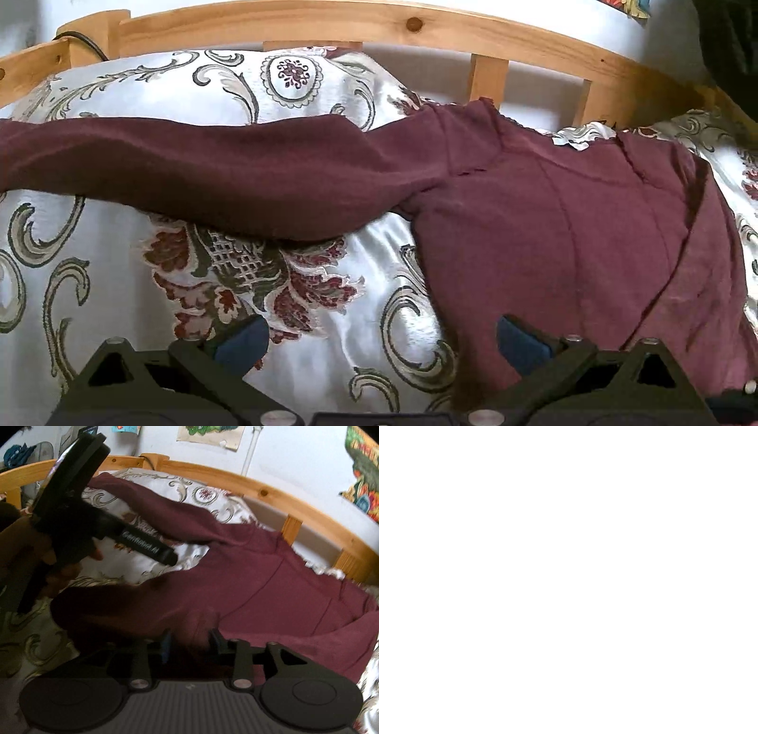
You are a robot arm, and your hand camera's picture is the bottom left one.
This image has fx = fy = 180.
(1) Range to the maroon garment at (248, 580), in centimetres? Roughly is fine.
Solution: From the lens, the maroon garment at (248, 580) is about 28 cm away.
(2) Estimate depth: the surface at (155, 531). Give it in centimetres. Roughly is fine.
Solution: The distance between the lens and the surface at (155, 531) is 34 cm.
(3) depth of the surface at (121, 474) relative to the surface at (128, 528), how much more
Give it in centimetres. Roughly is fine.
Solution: Along the optical axis, the surface at (121, 474) is offset behind the surface at (128, 528) by 24 cm.
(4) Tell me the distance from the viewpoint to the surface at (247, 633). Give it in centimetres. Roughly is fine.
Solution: The camera depth at the surface at (247, 633) is 22 cm.
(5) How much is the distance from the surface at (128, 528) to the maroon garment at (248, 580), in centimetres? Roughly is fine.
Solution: Straight-line distance, the surface at (128, 528) to the maroon garment at (248, 580): 21 cm.
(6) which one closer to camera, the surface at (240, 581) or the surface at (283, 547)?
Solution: Depth-wise, of the surface at (240, 581) and the surface at (283, 547), the nearer is the surface at (240, 581).
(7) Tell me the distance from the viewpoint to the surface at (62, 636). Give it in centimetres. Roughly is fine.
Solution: The surface at (62, 636) has a depth from the camera of 16 cm.
